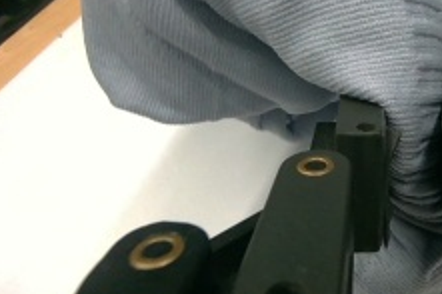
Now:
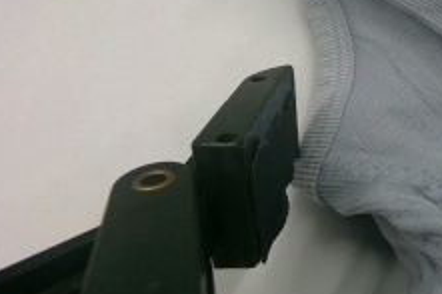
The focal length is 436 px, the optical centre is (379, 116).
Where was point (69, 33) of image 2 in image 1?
[169, 170]
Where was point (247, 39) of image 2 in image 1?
[275, 156]
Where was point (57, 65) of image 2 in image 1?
[165, 190]
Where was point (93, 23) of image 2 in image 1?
[182, 161]
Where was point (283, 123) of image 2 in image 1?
on the gripper
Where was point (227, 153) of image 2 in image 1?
on the gripper
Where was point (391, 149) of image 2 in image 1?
hidden
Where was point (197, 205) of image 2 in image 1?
on the gripper
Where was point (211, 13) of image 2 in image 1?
[251, 143]
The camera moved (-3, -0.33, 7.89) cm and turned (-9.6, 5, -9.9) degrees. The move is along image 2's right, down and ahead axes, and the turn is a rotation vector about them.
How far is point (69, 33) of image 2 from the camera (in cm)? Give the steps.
Match in image 1: (169, 170)
Lens distortion: too large to triangulate
Depth by eye ≈ 13.9 cm
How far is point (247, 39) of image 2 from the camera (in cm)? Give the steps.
Match in image 1: (275, 156)
Lens distortion: small
Without the rotation = (275, 156) rotated by (9.6, -5, 9.9) degrees = (235, 61)
Shift in y = 61 − 39 = 22 px
Pixels from centre = 61 − 116 = -55 px
Depth = (focal length × move down − pixels from centre × move ahead) ÷ shift = (436 × (-0.33) − (-55) × 7.89) ÷ 22 = (-143.88 − (-433.95)) ÷ 22 = 290.07 ÷ 22 = 13.2 cm
